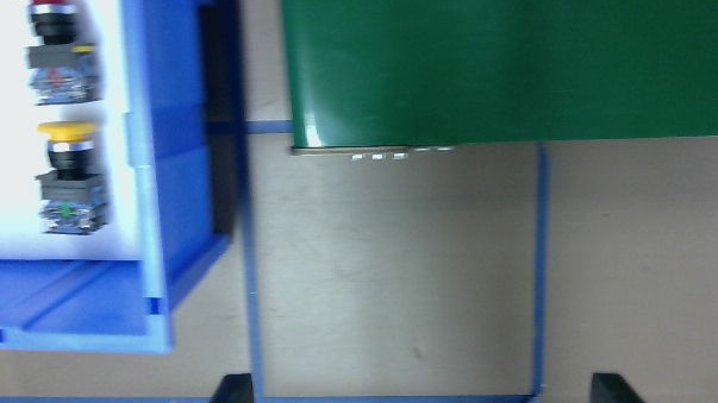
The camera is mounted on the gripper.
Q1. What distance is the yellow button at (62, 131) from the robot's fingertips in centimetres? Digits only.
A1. 33.3

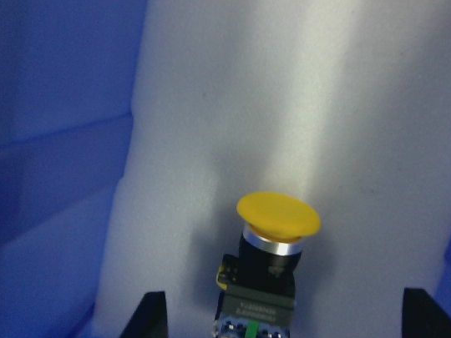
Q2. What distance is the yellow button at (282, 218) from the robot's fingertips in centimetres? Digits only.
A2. 4.0

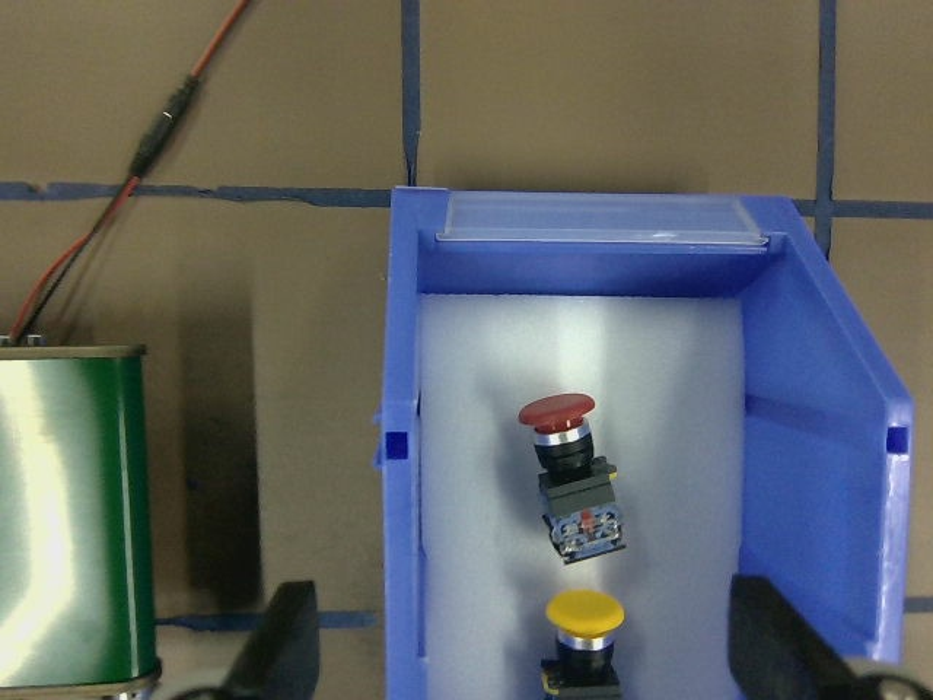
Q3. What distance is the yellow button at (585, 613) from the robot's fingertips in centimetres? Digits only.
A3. 20.6

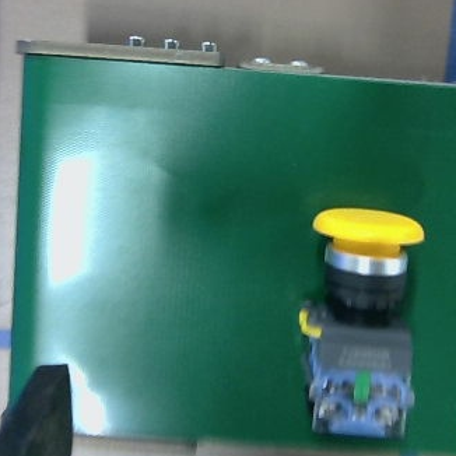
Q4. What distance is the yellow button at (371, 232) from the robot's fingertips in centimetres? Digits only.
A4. 9.7

